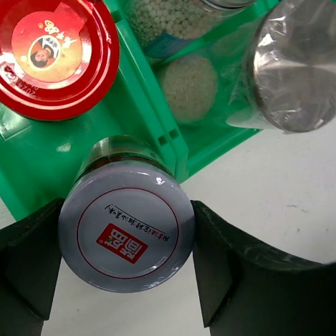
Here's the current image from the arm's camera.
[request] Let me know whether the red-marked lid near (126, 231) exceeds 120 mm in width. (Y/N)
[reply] N
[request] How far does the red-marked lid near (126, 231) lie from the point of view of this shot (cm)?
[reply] Around 11.7 cm
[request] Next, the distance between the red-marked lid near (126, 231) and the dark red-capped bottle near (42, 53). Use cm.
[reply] Around 8.6 cm
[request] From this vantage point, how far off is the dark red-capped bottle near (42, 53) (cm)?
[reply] Around 12.4 cm
